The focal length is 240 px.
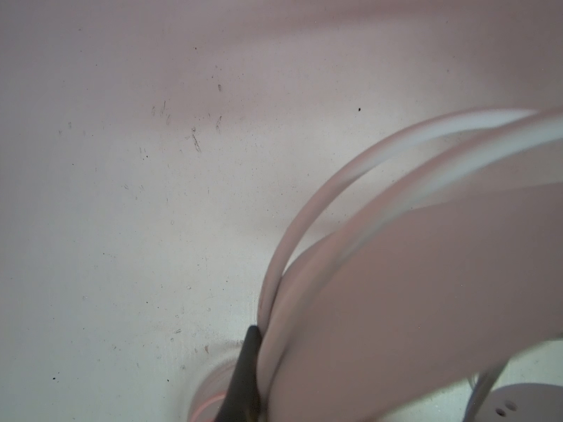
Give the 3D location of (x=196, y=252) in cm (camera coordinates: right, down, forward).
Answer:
(-8.7, 3.9, 23.5)

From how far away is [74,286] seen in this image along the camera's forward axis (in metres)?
0.248

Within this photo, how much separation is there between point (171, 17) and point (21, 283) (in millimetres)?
320

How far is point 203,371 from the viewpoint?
248mm

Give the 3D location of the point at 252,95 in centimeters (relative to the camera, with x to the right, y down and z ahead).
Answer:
(-2.7, -10.0, 21.5)

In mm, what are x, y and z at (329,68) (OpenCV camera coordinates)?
(41, -117, 209)

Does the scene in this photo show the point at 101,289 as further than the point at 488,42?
Yes

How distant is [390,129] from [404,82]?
1.47 inches

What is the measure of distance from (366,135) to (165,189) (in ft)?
0.644

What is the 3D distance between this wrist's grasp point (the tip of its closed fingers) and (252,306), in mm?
149

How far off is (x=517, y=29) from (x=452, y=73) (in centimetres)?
5.3

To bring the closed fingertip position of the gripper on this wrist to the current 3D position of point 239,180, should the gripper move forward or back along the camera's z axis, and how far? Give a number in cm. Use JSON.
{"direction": "forward", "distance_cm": 13.0}

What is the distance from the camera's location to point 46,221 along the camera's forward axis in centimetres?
24.2

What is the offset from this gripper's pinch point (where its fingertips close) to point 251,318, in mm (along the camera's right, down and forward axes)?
(-23, 52, 144)

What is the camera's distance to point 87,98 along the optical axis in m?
0.225

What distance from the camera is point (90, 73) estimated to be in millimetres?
222

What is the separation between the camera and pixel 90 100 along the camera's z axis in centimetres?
22.5

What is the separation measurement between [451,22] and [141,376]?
0.433m

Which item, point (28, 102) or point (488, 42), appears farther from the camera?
point (28, 102)

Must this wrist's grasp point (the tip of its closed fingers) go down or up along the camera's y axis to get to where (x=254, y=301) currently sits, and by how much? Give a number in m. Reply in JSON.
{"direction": "down", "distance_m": 0.035}

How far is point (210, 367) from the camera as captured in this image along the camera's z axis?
9.73 inches

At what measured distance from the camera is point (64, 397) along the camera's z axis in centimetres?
26.4

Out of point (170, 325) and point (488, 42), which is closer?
point (488, 42)

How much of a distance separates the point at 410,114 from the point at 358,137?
0.148 feet

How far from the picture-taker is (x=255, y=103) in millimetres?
216
